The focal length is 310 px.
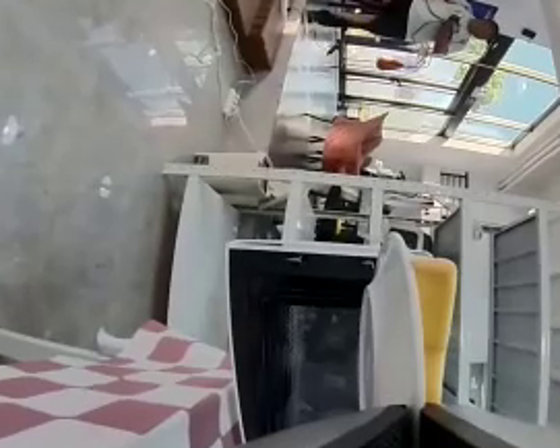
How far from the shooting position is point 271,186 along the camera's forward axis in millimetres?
1941

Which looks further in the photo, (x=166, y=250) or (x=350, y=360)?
(x=166, y=250)

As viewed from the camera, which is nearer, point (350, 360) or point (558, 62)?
point (350, 360)

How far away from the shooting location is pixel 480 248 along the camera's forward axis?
1.681 m

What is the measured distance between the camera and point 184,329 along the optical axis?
60.16 inches

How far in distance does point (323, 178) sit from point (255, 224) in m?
0.978

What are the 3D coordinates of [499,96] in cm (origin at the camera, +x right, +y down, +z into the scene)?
(366.3, -246.7, 447.2)

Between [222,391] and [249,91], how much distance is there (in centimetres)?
226.7

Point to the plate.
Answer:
(389, 318)

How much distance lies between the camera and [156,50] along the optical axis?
4.651 ft

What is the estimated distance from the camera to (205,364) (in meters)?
0.592

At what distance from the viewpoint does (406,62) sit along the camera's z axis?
4552 mm

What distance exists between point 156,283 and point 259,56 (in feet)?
5.388

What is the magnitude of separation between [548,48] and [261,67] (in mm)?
4309

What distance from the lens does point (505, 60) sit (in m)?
3.836

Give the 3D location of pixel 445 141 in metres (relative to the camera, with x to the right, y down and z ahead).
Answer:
(2.902, -1.617, 5.137)

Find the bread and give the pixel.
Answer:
(439, 318)

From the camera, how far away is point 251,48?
215.1 cm
